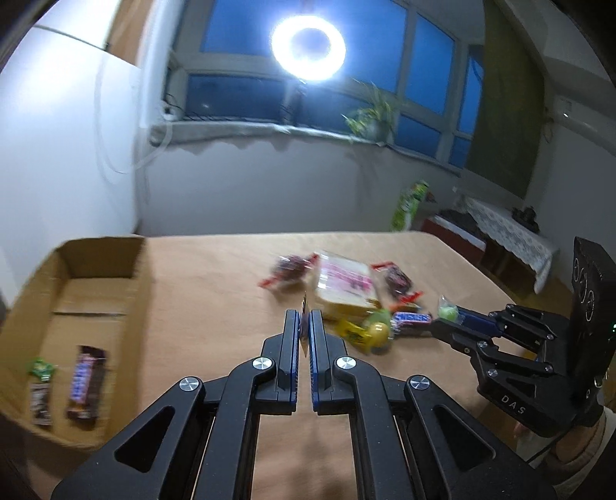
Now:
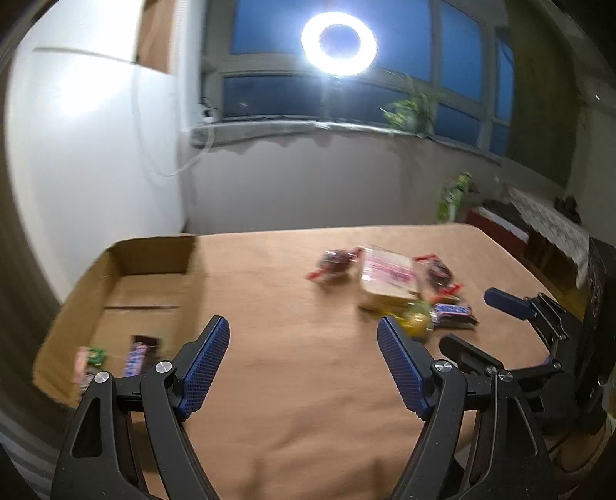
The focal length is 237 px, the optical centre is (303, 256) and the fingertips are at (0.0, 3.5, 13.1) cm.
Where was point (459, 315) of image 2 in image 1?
[419, 323]
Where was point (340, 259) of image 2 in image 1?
[295, 265]
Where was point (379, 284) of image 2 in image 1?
[336, 292]
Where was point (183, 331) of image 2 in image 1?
[128, 342]
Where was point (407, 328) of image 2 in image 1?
[367, 338]
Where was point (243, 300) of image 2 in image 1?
[191, 308]
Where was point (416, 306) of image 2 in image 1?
[376, 315]
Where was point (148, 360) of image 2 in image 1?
[96, 374]
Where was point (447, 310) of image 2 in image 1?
[408, 318]
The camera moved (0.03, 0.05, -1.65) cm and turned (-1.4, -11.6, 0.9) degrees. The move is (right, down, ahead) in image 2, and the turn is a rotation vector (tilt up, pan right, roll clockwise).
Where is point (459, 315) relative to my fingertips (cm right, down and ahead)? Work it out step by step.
In image 1: (419, 323)
Lens distortion: too large to triangulate
Depth by eye ~ 24.7 cm
Right of the camera ~ 19.8 cm
Down from the camera ~ 7.6 cm
From the fingertips = (right, down, depth) - fingertips = (19.8, 7.6, 24.7) - (0.0, 3.5, 13.1) = (19.8, 4.1, 11.6) cm
Is that point where the fingertips would close? no
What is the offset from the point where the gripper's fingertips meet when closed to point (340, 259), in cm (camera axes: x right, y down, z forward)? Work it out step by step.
In image 1: (295, 265)
Lens distortion: small
Corrected for the turn = (295, 265) rotated by (1.4, 11.6, -0.9) degrees = (343, 259)
Parallax in x = 343 - 340 = 3 px, too small to triangulate
Depth by eye ~ 32.1 cm
Right of the camera = (x - centre x) * depth / focal length = (340 - 303) * 32.1 / 237 = 5.0 cm
Down from the camera = (y - centre y) * depth / focal length = (259 - 256) * 32.1 / 237 = 0.4 cm
From the fingertips = (right, down, depth) - fingertips = (5.0, 0.4, 32.1) - (0.0, 3.5, 13.1) = (5.0, -3.1, 19.0) cm
Is that point where the fingertips would close? no
